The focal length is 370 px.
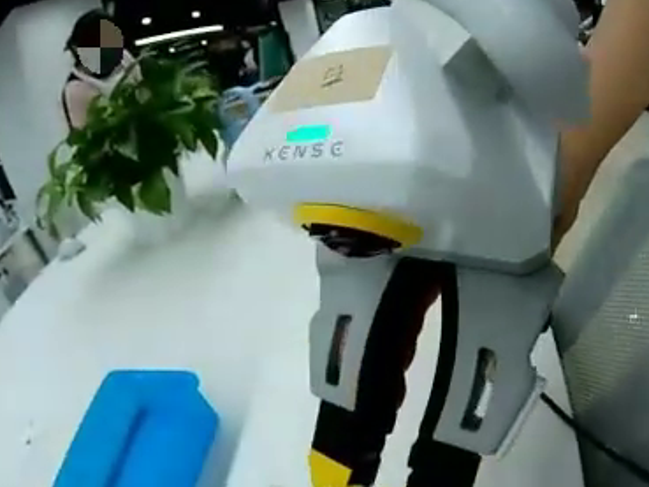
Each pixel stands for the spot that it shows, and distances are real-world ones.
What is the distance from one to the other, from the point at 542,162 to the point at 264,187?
0.055 meters

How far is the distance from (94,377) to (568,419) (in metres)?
0.503

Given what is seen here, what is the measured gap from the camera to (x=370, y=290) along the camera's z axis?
0.404ft

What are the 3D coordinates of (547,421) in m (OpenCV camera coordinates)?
(0.154, 0.120, 0.203)

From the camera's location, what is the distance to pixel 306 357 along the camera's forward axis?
32.2 cm

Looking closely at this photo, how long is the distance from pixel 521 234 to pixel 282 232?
48.0 cm

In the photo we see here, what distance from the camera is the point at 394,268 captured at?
0.120 metres

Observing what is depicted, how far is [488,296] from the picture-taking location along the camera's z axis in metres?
0.100

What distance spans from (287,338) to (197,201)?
530mm

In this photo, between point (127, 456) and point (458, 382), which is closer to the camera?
point (458, 382)

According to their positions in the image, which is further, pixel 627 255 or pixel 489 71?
pixel 627 255

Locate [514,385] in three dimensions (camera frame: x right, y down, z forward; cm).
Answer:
(5.4, 3.9, 9.0)

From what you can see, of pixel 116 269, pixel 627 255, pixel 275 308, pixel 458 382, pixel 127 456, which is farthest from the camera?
pixel 116 269

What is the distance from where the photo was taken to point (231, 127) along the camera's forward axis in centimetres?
67.7

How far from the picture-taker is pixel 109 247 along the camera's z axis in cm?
74.9

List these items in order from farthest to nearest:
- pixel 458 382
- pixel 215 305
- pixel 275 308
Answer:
pixel 215 305, pixel 275 308, pixel 458 382

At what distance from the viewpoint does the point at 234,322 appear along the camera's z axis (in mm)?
393

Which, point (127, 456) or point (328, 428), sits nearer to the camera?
point (328, 428)

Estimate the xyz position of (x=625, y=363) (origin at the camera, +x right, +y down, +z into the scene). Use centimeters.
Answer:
(20.6, 7.5, 18.5)

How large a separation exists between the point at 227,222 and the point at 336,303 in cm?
53.1

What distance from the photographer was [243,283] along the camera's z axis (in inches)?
17.78

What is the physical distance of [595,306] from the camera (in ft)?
0.761

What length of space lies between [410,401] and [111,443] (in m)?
0.274
